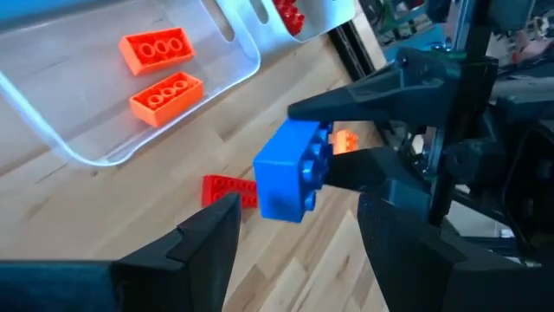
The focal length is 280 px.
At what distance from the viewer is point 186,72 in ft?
1.055

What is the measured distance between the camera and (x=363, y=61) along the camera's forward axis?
0.579 m

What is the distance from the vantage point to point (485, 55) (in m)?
0.156

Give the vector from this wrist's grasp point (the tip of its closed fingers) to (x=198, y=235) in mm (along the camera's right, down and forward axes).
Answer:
(-30, 0, -40)

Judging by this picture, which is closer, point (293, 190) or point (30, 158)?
point (293, 190)

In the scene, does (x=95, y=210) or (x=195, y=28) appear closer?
(x=95, y=210)

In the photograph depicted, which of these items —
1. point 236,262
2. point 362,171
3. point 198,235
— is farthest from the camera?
point 236,262

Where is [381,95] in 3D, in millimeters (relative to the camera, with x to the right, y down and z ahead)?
(59, -36, 161)

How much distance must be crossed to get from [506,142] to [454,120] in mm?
28

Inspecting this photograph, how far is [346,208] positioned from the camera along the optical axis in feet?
1.583

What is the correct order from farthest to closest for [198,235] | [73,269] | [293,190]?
[293,190] → [198,235] → [73,269]

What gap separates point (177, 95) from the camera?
280 millimetres

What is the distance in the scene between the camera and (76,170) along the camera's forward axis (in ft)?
0.781

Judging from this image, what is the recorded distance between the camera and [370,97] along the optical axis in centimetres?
16.2

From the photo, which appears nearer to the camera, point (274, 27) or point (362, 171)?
point (362, 171)

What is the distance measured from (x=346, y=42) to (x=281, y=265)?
425 mm

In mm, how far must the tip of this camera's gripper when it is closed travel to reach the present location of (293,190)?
27

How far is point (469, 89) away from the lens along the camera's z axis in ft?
0.496

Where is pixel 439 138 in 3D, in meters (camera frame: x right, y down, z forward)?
(0.098, -0.012, 0.169)

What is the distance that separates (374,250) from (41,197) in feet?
0.833

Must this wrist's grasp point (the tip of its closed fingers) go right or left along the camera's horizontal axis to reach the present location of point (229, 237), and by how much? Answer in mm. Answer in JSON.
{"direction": "left", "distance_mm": 25}

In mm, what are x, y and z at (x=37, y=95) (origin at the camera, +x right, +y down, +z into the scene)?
(-198, -52, 228)

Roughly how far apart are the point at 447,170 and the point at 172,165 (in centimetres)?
24.8

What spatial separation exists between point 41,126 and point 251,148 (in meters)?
0.212

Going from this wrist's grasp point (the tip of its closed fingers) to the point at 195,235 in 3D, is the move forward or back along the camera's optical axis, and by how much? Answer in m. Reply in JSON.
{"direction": "back", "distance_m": 0.040}

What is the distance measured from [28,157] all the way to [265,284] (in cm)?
27.2

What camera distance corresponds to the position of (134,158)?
10.67 inches
